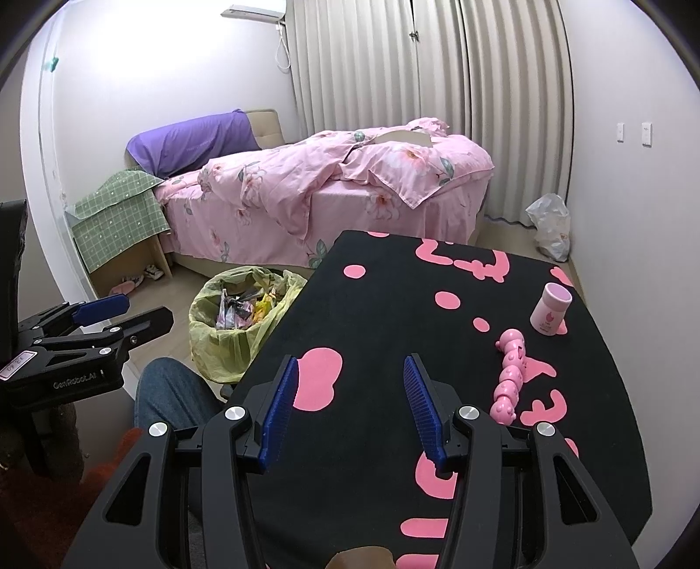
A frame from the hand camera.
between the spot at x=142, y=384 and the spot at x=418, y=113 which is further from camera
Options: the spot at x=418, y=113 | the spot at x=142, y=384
the spot at x=418, y=113

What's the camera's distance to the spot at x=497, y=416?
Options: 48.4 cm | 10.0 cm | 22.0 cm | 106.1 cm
22.0 cm

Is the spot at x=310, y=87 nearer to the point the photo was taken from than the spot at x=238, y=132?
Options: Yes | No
No

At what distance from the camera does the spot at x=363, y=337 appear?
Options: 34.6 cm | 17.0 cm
34.6 cm

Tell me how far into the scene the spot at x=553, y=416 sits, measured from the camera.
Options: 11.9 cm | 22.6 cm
22.6 cm

